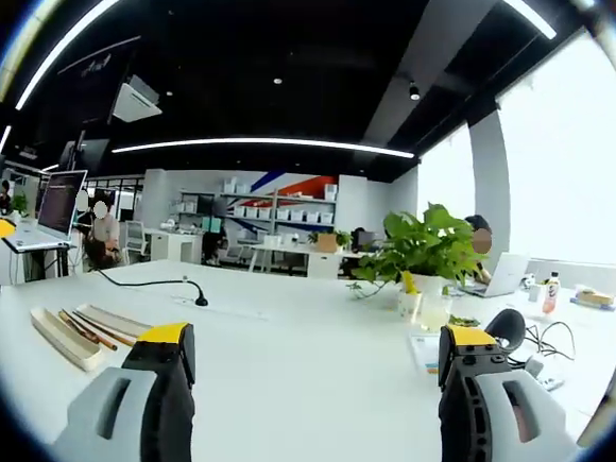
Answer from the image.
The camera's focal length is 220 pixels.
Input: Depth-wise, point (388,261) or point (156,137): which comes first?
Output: point (388,261)
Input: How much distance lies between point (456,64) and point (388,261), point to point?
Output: 2.35 meters
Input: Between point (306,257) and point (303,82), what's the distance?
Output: 2.38 meters
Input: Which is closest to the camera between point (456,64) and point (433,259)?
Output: point (433,259)
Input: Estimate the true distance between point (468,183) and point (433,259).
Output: 2.45 meters
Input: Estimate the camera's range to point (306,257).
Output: 3.14 meters
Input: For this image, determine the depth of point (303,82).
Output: 2.40 meters
